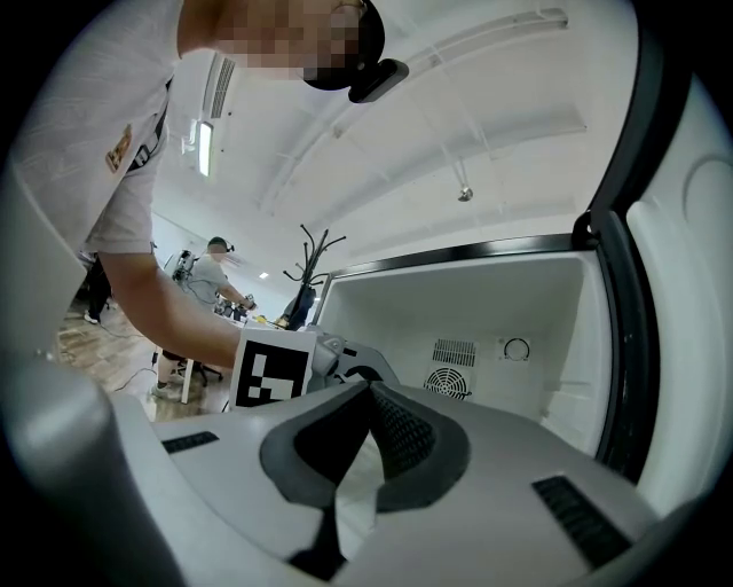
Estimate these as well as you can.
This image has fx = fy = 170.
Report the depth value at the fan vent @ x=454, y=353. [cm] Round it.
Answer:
33 centimeters
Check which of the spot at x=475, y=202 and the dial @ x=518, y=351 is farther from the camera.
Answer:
The spot at x=475, y=202
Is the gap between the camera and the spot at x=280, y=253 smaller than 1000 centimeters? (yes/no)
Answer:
Yes
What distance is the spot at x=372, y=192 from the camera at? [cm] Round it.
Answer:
333 centimeters
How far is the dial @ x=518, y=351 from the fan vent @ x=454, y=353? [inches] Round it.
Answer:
5 inches
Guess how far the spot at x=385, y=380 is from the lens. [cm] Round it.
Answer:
19 centimeters
